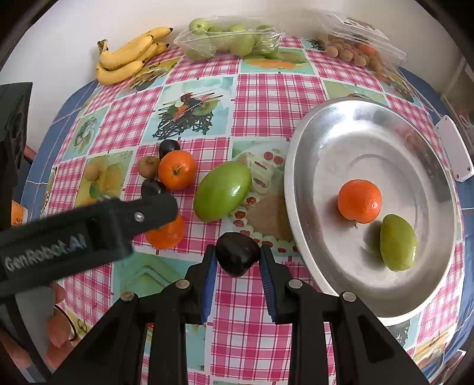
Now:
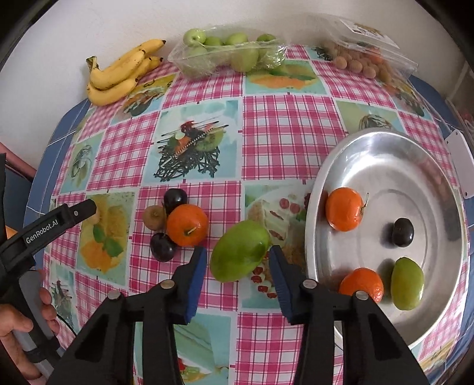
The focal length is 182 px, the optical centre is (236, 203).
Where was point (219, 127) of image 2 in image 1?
[214, 97]
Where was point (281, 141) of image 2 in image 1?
[269, 108]
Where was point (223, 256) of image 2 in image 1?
[206, 189]
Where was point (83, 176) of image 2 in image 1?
[86, 143]
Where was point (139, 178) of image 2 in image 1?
[139, 139]
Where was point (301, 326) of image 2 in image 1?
hidden
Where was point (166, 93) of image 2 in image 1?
[169, 72]
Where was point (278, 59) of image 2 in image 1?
[272, 45]
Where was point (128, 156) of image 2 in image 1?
[130, 123]
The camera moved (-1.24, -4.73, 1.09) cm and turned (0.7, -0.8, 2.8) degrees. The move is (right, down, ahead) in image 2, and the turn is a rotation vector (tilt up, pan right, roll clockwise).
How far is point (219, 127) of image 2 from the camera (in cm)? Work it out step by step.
Match in image 1: (214, 97)
Lens distortion: too large to triangulate
Depth ≈ 20.5 cm
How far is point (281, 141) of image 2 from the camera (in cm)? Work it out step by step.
Match in image 1: (269, 108)
Lens distortion: too large to triangulate
Depth ≈ 18.6 cm
